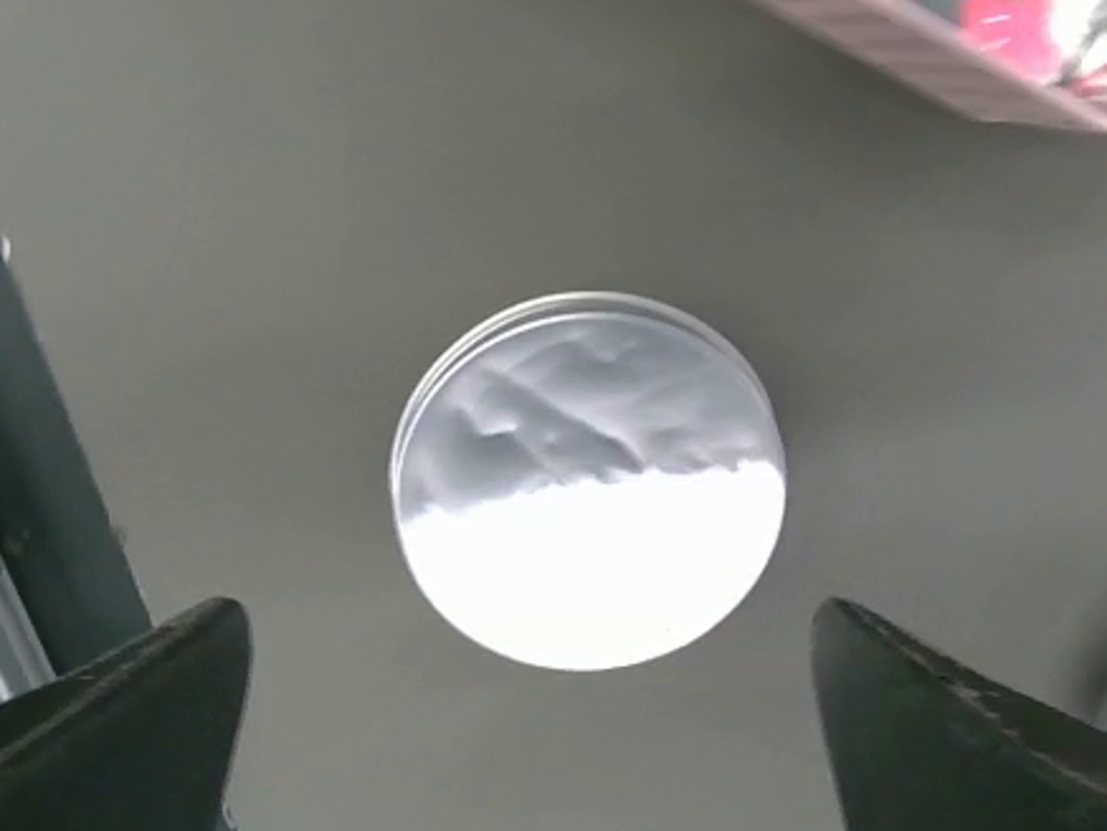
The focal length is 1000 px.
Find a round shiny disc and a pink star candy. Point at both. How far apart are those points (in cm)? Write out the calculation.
Round shiny disc: pixel (591, 459), depth: about 21.4 cm
Pink star candy: pixel (1006, 26), depth: about 18.1 cm
Difference in the image plane: about 10.9 cm
Depth difference = 21.4 - 18.1 = 3.3 cm
Distance = sqrt(difference in the image plane^2 + depth difference^2) = sqrt(10.9^2 + 3.3^2) = 11.4 cm
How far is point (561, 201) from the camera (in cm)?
19.9
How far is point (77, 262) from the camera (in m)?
0.201
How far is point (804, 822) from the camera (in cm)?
26.5
